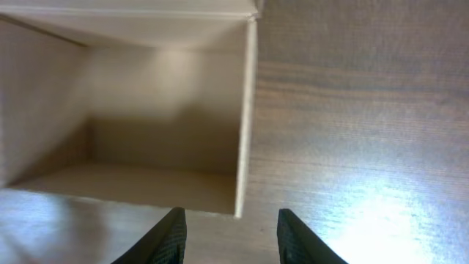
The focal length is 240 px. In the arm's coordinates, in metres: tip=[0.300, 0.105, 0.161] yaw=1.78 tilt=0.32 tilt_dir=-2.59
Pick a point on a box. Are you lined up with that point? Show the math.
Box: at (127, 78)
Where the gripper would land: (250, 143)
Offset right in the image ~ -0.138 m
Offset up in the image ~ 0.070 m
Image right, in the arm's axes = (cos(yaw), sin(yaw)) = (cos(1.78), sin(1.78)) = (-0.208, 0.978)
Image up, in the arm's axes = (-sin(yaw), cos(yaw)) = (-0.978, -0.208)
Move = offset right * image right + offset up * image up = -0.138 * (-0.208, 0.978) + 0.070 * (-0.978, -0.208) = (-0.040, -0.150) m
Target = tip + move = (0.300, 0.105) + (-0.040, -0.150) = (0.260, -0.045) m
Distance to move = sqrt((-0.040)**2 + (-0.150)**2) = 0.155 m
Lined up (within 0.02 m)? 0.155 >= 0.02, so no
